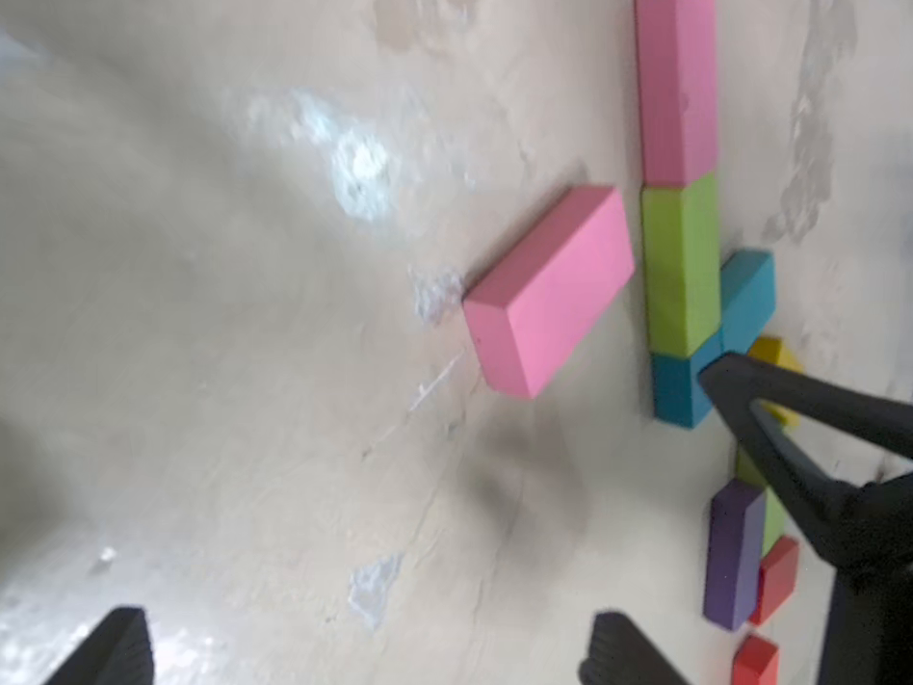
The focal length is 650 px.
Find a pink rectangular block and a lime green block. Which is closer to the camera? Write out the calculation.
Pink rectangular block: pixel (554, 293), depth: about 16.8 cm
Lime green block: pixel (682, 266), depth: about 22.2 cm
Comparison: 16.8 < 22.2
Answer: pink rectangular block
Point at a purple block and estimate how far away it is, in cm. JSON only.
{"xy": [732, 557], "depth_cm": 29.6}
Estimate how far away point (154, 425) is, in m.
0.114
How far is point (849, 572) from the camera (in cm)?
19.3
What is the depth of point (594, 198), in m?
0.185
